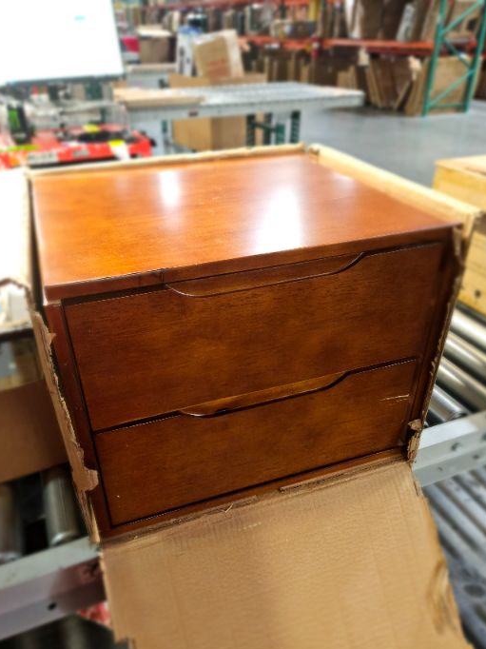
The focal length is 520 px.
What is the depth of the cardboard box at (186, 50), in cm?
395.1
